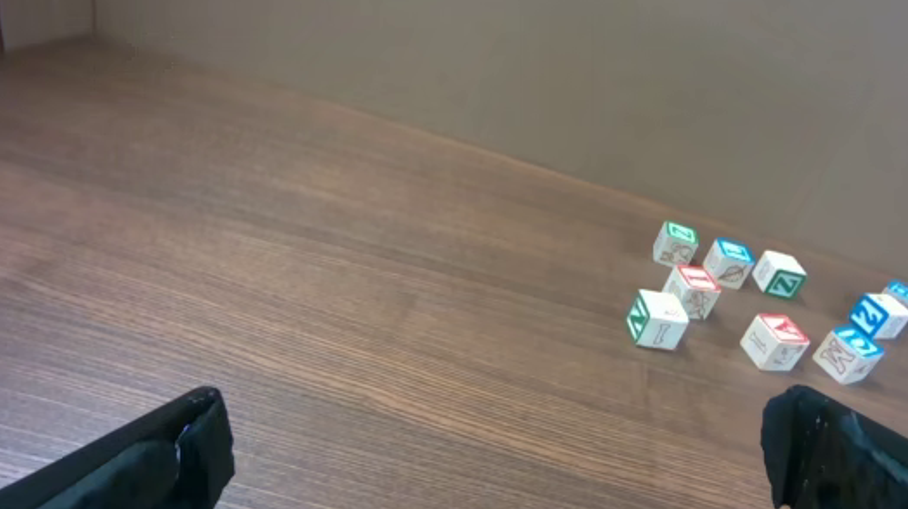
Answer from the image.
What is the forward (approach-axis) distance from the jaw tips to the white cube located at column 773, row 343 in cm?
=> 25.6
does the tool need to go right to center on the white cube located at column 773, row 343
Answer yes or no.
=> Yes.
